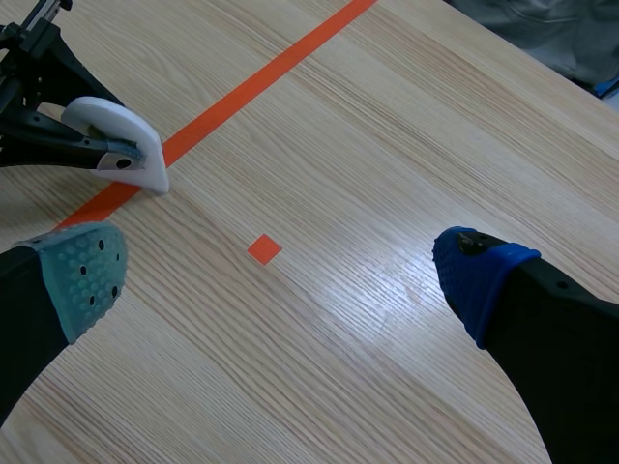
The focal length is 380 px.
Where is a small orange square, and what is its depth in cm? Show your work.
Position in the image: (263, 248)
Edges: (255, 258), (273, 240)
Apparent size = √((273 - 255)² + (258 - 240)²) = 25 px
Physical size ≈ 2.0 cm
Distance = focal length × physical size / apparent size = 380 × 2.0 / 25 = 30.4 cm
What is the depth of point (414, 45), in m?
0.432
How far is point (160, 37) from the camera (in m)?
0.376
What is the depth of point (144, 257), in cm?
28.7
